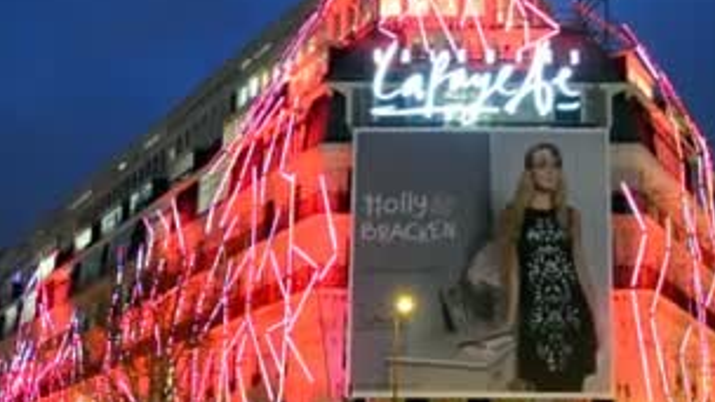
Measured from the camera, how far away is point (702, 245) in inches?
2352

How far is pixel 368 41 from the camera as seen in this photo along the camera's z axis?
5530 centimetres

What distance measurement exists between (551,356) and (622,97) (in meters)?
10.9

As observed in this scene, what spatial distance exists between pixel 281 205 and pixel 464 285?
8.23 meters

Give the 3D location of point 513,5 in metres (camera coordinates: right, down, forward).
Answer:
(6.19, -7.71, 57.00)

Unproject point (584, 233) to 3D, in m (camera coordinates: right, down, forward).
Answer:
(8.00, 1.17, 50.41)

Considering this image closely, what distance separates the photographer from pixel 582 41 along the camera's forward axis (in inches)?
2172

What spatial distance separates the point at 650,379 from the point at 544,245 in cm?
612

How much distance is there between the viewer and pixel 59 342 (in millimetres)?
74187

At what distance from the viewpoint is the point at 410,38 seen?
56460mm

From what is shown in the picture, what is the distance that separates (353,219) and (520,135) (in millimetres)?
6750

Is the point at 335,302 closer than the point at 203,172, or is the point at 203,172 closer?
the point at 335,302

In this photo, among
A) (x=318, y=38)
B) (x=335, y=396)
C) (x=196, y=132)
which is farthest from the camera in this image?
(x=196, y=132)

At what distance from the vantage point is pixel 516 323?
49.6 m

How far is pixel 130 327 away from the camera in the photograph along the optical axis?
59143mm

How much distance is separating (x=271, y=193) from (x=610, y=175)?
43.2 ft

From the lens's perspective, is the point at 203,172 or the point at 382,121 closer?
the point at 382,121

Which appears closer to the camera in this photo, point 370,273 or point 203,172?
point 370,273

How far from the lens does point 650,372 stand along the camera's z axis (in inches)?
1994

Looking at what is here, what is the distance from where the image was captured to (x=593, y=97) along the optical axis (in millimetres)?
52988

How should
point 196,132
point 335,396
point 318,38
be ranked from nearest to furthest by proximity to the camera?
point 335,396, point 318,38, point 196,132

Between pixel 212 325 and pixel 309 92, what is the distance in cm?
986

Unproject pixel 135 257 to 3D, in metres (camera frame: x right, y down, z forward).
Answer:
(-10.48, 2.66, 66.99)
